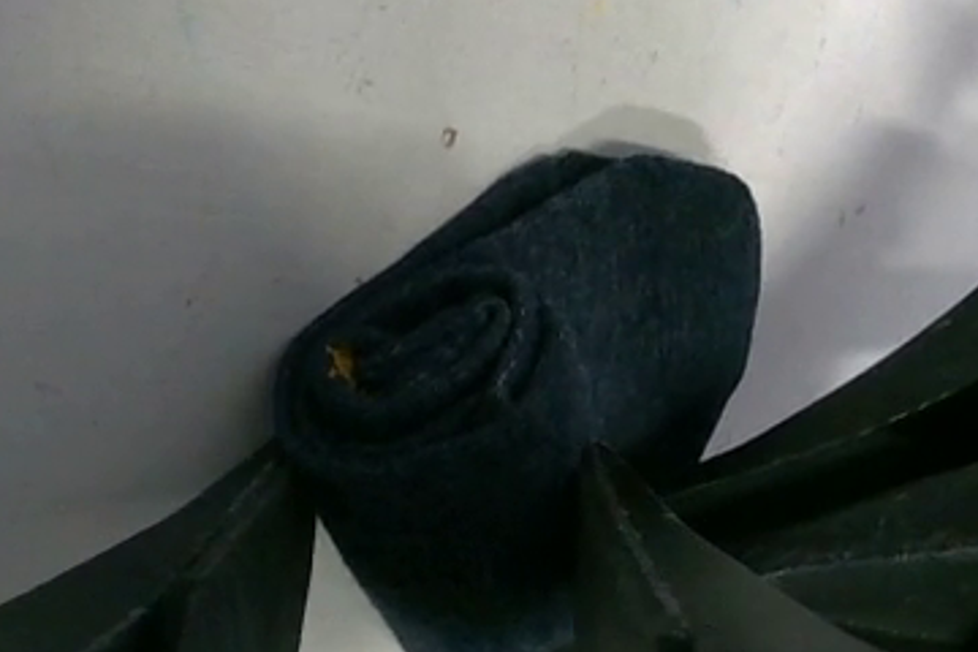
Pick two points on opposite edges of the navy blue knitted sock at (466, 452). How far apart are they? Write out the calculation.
Actual size: about 7.6 cm
Opposite edges: (383, 613), (621, 158)
Apparent size = sqrt((621 - 383)^2 + (613 - 158)^2) = 513 px
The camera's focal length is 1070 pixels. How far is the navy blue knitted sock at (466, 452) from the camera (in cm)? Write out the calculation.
Distance = focal length * actual size / apparent size = 1070 * 7.6 / 513 = 15.9 cm
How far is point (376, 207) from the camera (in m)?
0.142
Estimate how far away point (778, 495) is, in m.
0.175
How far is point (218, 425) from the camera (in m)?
0.141
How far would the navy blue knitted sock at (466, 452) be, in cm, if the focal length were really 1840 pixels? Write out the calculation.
Distance = focal length * actual size / apparent size = 1840 * 7.6 / 513 = 27.3 cm
